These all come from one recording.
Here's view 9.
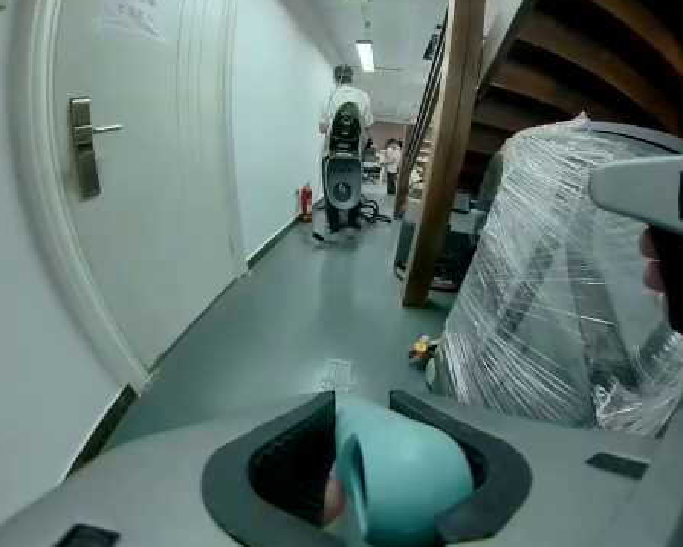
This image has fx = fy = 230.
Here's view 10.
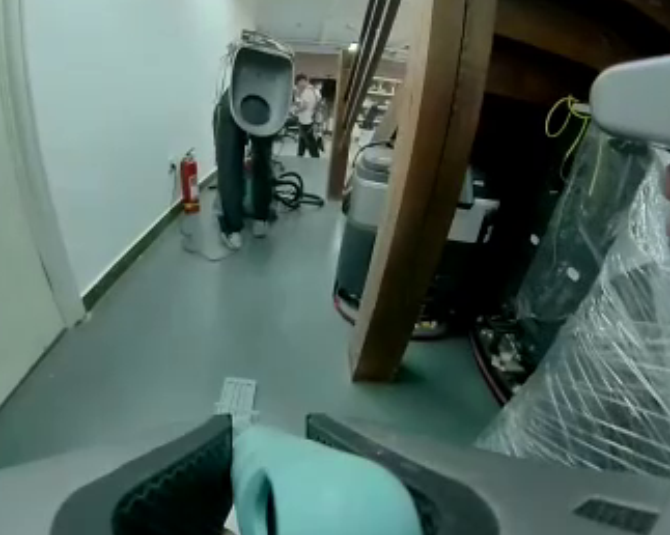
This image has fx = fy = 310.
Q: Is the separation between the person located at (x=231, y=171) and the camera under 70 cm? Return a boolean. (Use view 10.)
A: False
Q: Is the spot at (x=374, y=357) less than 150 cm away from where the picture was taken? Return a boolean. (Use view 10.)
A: True
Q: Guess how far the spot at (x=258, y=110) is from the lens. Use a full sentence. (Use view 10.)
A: Measured from the camera, the spot at (x=258, y=110) is 143.7 cm away.
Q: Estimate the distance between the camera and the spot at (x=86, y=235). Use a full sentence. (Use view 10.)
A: The distance between the lens and the spot at (x=86, y=235) is 116.9 cm.
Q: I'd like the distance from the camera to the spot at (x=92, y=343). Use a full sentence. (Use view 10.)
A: Along the camera's viewing axis, the spot at (x=92, y=343) is 107.9 cm out.
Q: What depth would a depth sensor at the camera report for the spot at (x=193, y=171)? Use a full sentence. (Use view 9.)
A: Seen from the camera, the spot at (x=193, y=171) lies at a depth of 110.8 cm.
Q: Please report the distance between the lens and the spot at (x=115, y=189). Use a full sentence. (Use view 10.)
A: The distance from the camera to the spot at (x=115, y=189) is 136.5 cm.
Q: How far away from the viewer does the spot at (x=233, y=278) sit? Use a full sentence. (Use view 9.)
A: The spot at (x=233, y=278) sits 170.5 cm from the camera.
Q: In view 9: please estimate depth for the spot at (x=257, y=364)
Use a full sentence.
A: The depth at the spot at (x=257, y=364) is 110.8 cm.
